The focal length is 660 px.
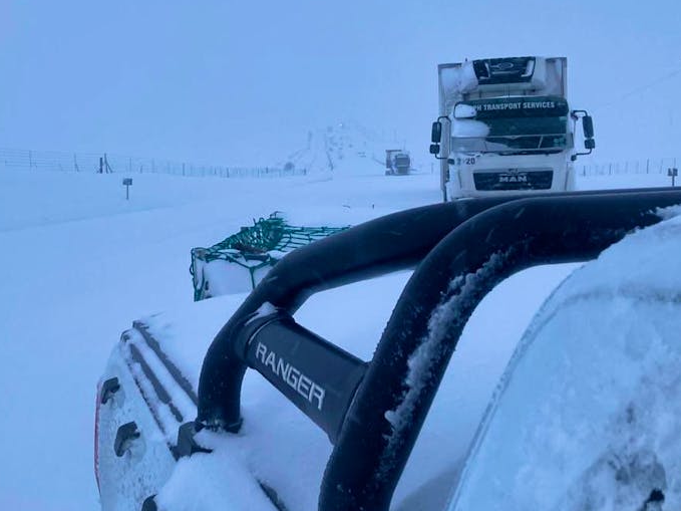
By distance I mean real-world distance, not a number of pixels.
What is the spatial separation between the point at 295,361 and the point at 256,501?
0.32 m

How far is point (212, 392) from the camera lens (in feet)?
5.72

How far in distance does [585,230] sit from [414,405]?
0.41 metres

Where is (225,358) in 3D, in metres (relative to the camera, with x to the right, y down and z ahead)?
(-0.31, 0.28, 1.75)

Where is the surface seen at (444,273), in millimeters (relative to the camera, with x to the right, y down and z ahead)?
(172, 30, 1115)

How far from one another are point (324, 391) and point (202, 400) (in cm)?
54

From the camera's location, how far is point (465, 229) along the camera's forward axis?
3.74 ft

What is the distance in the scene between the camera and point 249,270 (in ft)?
18.6

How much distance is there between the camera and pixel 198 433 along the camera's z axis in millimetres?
1693

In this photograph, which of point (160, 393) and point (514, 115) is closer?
point (160, 393)

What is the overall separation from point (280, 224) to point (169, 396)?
28.2 feet

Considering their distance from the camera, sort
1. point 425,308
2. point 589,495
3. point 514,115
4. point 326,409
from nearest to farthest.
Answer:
point 589,495
point 425,308
point 326,409
point 514,115

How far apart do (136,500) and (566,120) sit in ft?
44.1

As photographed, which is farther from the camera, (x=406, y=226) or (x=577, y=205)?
(x=406, y=226)

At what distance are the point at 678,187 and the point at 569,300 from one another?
101cm

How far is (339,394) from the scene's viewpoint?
4.28 ft

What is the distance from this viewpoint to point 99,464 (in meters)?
2.24

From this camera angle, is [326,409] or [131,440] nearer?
[326,409]

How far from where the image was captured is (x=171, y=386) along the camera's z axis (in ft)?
6.87

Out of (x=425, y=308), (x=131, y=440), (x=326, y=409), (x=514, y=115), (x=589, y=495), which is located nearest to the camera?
(x=589, y=495)

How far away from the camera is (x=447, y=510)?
3.02 ft

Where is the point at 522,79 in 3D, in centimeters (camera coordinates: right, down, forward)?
(382, -372, 1433)

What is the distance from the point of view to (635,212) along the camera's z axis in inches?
44.2
